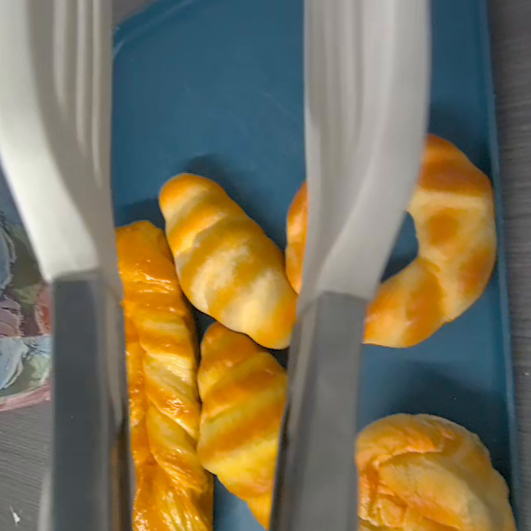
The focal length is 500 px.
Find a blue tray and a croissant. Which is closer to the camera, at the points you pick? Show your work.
Blue tray: at (211, 51), depth ~ 33.5 cm
Croissant: at (226, 253), depth ~ 29.5 cm
Depths: 29.5 < 33.5
Closer to the camera: croissant
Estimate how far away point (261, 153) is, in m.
0.32
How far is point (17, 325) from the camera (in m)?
0.34
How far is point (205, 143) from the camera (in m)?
0.34
